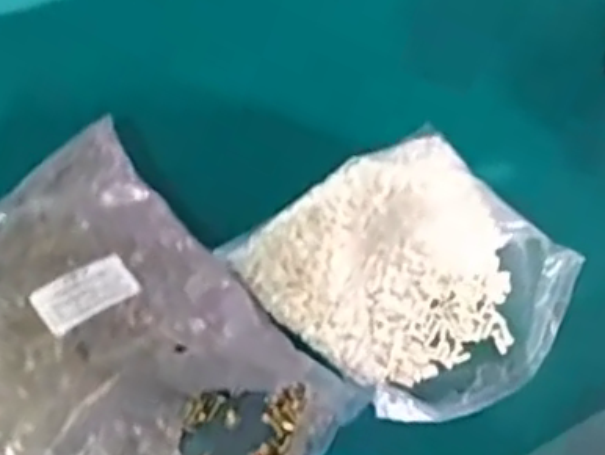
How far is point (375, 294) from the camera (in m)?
0.543
